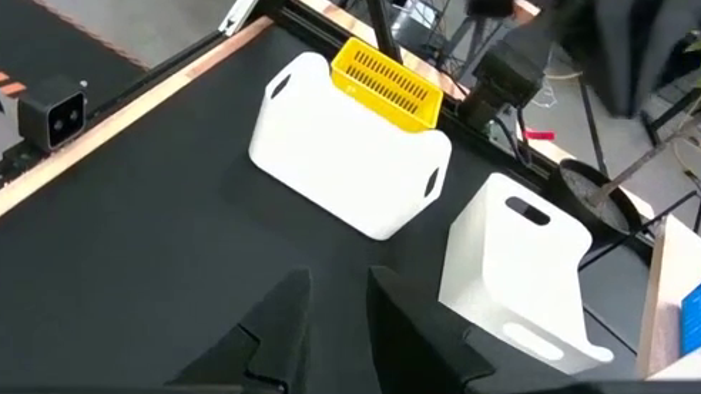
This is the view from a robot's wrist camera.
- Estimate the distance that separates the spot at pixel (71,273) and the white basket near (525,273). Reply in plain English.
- That's roughly 39.9 centimeters.
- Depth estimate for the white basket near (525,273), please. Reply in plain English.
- Approximately 46.5 centimeters.
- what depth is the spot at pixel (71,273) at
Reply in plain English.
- Roughly 32.5 centimeters.
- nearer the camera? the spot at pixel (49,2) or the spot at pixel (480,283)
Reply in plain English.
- That would be the spot at pixel (480,283).
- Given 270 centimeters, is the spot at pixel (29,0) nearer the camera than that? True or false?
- True.
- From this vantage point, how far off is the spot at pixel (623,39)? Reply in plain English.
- About 28.8 centimeters from the camera.
